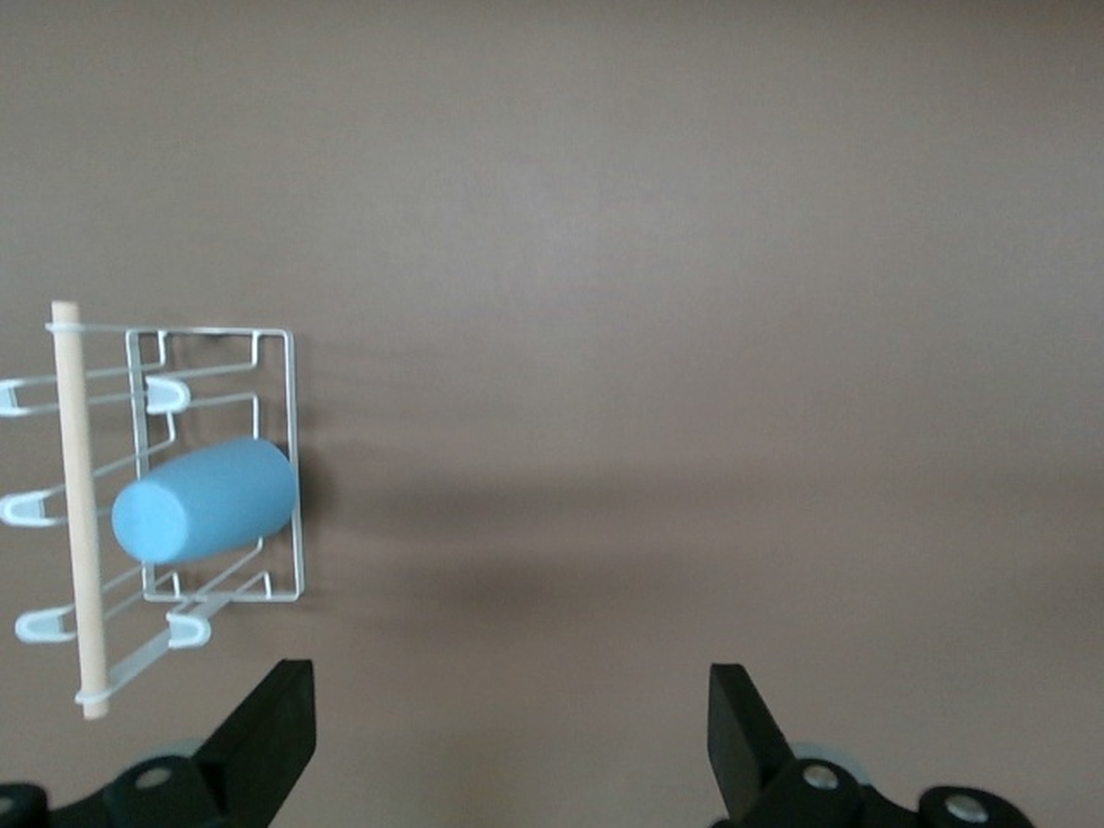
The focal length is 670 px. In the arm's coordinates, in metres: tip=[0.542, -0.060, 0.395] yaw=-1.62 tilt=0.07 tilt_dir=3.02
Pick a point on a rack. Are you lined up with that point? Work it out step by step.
Rack: pixel (175, 401)
Going straight down, the gripper lands at: (547, 422)
Error right in the picture ≈ -0.218 m
Error up in the picture ≈ 0.043 m
Picture right, in the arm's axes = (cos(yaw), sin(yaw)) = (cos(-1.62), sin(-1.62)) = (-0.049, -0.999)
Picture up, in the arm's axes = (-sin(yaw), cos(yaw)) = (0.999, -0.049)
Move = error right × picture right + error up × picture up = -0.218 × (-0.049, -0.999) + 0.043 × (0.999, -0.049) = (0.054, 0.216) m
Goal = tip + move = (0.542, -0.060) + (0.054, 0.216) = (0.596, 0.156) m
Length of the move = √(0.054² + 0.216²) = 0.223 m
Lined up (within 0.02 m)? 0.223 ≥ 0.02, so no
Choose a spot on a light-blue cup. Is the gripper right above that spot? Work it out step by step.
Light-blue cup: pixel (225, 495)
Going straight down, the gripper lands at: (547, 422)
Error right in the picture ≈ -0.213 m
Error up in the picture ≈ -0.026 m
Picture right, in the arm's axes = (cos(yaw), sin(yaw)) = (cos(-1.62), sin(-1.62)) = (-0.049, -0.999)
Picture up, in the arm's axes = (-sin(yaw), cos(yaw)) = (0.999, -0.049)
Move = error right × picture right + error up × picture up = -0.213 × (-0.049, -0.999) + (-0.026) × (0.999, -0.049) = (-0.016, 0.214) m
Goal = tip + move = (0.542, -0.060) + (-0.016, 0.214) = (0.526, 0.154) m
Length of the move = √((-0.016)² + 0.214²) = 0.215 m
Lined up (within 0.02 m)? 0.215 ≥ 0.02, so no
